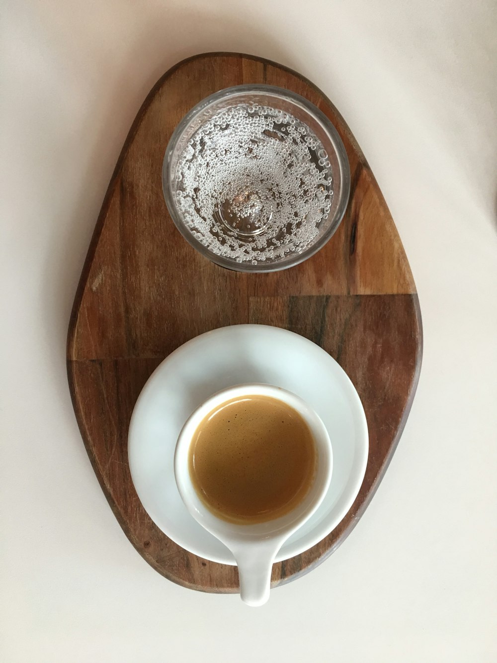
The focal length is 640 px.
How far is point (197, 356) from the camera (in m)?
0.276
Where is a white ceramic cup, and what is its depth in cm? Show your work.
Pixel: (258, 535)
Edges: (252, 605), (258, 384)
Span in the image = √((258 − 252)² + (605 − 384)²) = 221 px
Actual span ≈ 9.0 cm
Distance from the camera = focal length × actual span / span in the image = 640 × 9.0 / 221 = 26.1 cm
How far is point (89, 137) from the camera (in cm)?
31.4
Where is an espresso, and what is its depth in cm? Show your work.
Pixel: (252, 459)
Edges: (208, 508), (295, 411)
Span in the image = √((295 − 208)² + (508 − 411)²) = 130 px
Actual span ≈ 5.9 cm
Distance from the camera = focal length × actual span / span in the image = 640 × 5.9 / 130 = 29.0 cm
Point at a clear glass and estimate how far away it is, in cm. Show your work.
Pixel: (256, 177)
Edges: (188, 114), (325, 242)
Span in the image = √((325 − 188)² + (242 − 114)²) = 187 px
Actual span ≈ 8.8 cm
Distance from the camera = focal length × actual span / span in the image = 640 × 8.8 / 187 = 30.1 cm
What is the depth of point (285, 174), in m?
0.303
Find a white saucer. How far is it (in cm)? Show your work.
Pixel: (223, 372)
Edges: (128, 450), (359, 398)
Span in the image = √((359 − 128)² + (450 − 398)²) = 237 px
Actual span ≈ 10.4 cm
Distance from the camera = focal length × actual span / span in the image = 640 × 10.4 / 237 = 28.1 cm
